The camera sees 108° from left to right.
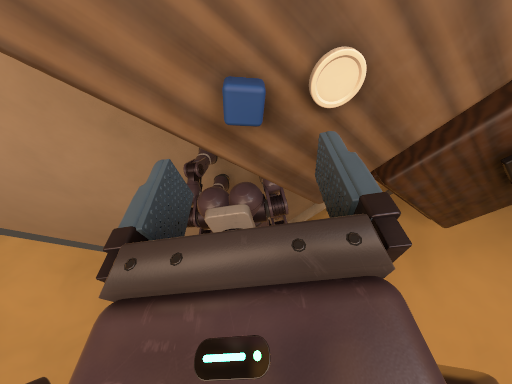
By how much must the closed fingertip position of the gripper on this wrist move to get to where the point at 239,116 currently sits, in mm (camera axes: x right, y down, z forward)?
(-12, -65, 72)

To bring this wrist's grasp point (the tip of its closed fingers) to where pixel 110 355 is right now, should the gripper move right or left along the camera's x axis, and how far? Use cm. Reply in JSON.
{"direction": "left", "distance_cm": 3.4}

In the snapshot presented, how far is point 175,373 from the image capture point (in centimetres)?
4.6

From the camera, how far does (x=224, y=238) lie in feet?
0.223

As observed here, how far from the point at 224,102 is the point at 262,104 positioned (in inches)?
1.55

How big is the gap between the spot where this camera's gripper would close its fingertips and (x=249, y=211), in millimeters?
624

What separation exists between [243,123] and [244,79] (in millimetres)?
43

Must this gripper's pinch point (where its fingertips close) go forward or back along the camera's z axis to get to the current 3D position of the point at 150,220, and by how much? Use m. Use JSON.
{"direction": "back", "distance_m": 0.036}

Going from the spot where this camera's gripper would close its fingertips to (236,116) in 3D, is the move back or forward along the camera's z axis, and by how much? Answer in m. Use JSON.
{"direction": "forward", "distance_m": 0.071}

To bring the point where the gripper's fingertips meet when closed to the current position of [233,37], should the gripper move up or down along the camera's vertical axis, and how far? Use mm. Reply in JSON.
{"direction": "up", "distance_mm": 128}

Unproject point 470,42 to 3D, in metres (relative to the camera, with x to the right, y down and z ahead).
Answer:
(0.214, -0.149, 0.185)

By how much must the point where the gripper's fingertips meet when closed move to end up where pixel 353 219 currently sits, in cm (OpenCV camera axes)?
(4.0, 2.6, -6.6)

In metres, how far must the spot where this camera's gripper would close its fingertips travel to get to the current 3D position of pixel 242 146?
0.146

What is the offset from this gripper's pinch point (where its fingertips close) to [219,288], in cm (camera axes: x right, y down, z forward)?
(-0.6, 4.8, -7.1)

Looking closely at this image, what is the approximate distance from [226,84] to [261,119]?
50 millimetres

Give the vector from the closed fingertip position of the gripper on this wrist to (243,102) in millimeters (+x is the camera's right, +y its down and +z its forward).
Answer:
(-7, -75, 60)

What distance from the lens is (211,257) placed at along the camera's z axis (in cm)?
6.4

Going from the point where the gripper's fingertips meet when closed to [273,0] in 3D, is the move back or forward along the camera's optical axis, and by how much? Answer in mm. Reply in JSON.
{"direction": "forward", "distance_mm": 27}

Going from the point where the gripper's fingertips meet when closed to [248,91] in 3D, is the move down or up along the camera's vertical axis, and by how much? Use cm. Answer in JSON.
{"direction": "up", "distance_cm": 8.2}

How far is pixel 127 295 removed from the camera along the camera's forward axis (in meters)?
0.061
